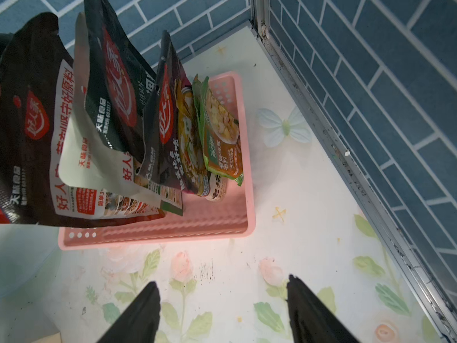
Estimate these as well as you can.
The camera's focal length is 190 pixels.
Input: Tell me the along-axis distance from the gripper's tips to the pink basket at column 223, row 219. Measure in cm. Return JSON.
Output: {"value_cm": 23}
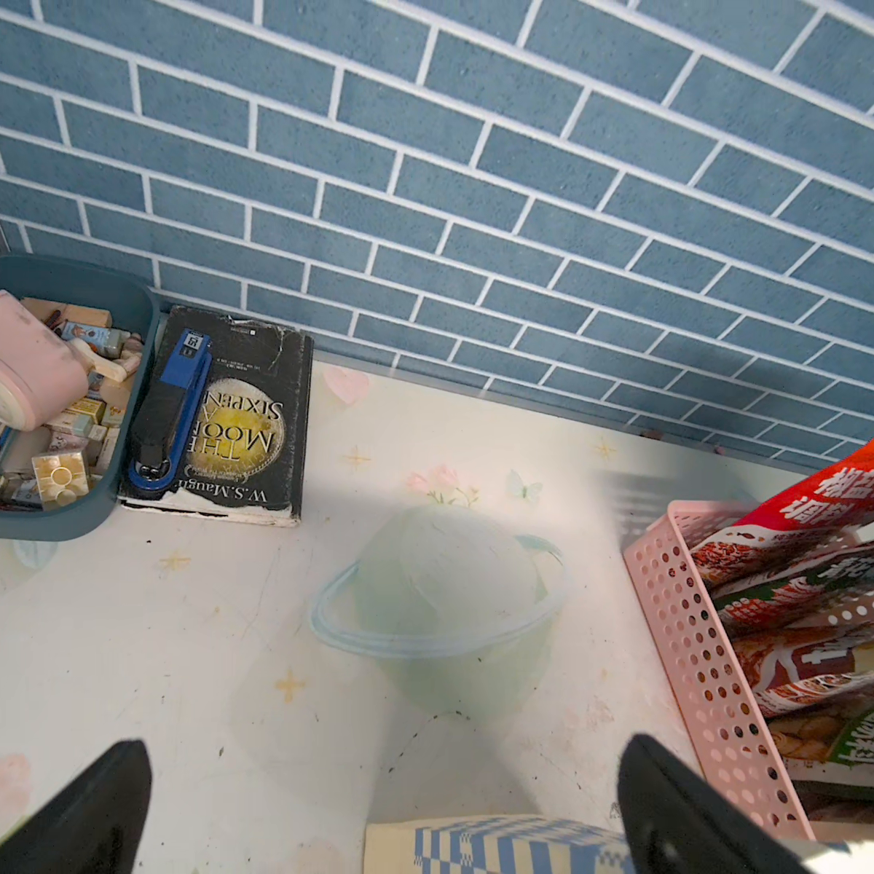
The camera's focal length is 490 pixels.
Input: Tell me the along-axis distance from the gripper's tips to the stapler. Measure in cm. Return JSON.
Output: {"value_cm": 30}
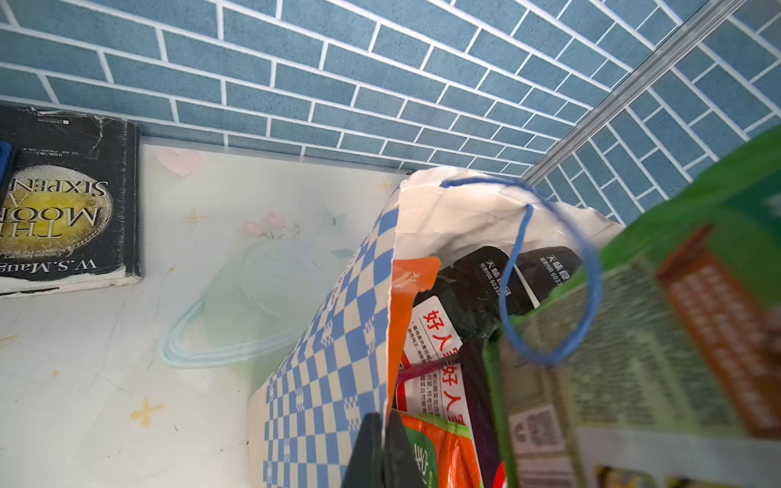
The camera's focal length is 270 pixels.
Input: Tell me the along-axis distance from the gripper's tips to the dark book. Measure in cm. Return JSON.
Output: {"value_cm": 22}
